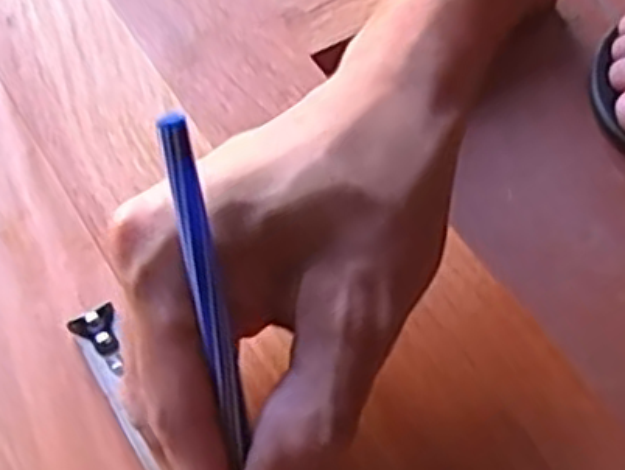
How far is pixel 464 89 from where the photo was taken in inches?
10.05

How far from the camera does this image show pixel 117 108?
1.206ft

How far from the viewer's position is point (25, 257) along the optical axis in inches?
13.22

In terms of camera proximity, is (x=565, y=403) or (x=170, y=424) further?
(x=565, y=403)

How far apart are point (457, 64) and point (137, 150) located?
0.147m

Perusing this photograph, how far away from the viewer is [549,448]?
0.929 ft

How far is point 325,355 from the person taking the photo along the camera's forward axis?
0.233 m

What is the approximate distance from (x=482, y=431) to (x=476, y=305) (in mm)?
47

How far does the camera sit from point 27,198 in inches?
13.71

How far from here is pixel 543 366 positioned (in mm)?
295

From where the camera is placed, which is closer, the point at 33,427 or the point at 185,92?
the point at 33,427

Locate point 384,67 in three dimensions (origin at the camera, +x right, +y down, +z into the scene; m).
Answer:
(0.020, -0.045, 0.254)

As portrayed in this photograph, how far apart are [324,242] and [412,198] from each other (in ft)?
0.086

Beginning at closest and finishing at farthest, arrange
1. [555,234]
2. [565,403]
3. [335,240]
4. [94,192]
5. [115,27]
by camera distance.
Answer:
[335,240]
[565,403]
[94,192]
[115,27]
[555,234]

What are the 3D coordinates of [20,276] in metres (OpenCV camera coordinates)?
(-0.101, 0.014, 0.332)

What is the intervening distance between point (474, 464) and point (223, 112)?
16.6cm

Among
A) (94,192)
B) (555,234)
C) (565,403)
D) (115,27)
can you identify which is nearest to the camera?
(565,403)

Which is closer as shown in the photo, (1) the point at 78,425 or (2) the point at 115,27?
(1) the point at 78,425

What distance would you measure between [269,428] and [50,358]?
4.29 inches

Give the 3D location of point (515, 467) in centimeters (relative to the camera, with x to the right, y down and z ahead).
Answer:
(6.2, 7.1, 28.1)

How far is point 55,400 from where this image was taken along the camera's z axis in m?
0.306

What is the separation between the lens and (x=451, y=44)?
0.256m

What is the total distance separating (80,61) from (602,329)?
258mm
